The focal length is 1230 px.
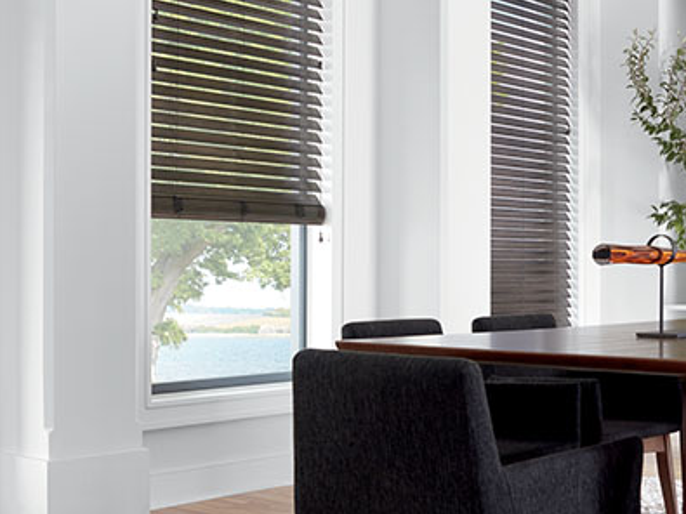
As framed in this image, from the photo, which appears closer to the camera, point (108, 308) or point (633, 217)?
point (108, 308)

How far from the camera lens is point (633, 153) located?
6.45 metres

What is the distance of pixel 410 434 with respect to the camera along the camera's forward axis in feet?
6.77

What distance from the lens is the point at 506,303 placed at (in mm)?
6074

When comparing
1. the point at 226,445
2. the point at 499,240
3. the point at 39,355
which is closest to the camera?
the point at 39,355

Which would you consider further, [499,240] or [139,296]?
[499,240]

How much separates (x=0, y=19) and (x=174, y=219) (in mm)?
997

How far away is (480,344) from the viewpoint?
8.90 ft

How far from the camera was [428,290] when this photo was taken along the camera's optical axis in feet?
16.6

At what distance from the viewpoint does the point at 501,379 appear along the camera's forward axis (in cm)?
291

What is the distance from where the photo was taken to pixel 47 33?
12.1 ft

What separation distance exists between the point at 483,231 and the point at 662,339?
244cm

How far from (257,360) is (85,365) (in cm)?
120

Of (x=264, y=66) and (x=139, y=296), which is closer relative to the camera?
(x=139, y=296)

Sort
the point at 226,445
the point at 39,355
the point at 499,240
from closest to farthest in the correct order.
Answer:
the point at 39,355 → the point at 226,445 → the point at 499,240

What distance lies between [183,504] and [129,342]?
2.84ft

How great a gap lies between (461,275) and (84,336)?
6.09 ft

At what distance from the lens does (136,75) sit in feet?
12.9

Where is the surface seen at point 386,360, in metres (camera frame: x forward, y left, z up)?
(2.10, -0.07, -0.17)

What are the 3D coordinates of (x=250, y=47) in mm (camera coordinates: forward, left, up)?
(4753, 354, 808)

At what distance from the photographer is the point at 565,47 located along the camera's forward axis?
6492 mm

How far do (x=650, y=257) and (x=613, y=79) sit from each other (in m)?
4.01

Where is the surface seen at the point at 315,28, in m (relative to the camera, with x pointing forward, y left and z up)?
(5.04, 0.11, 0.94)
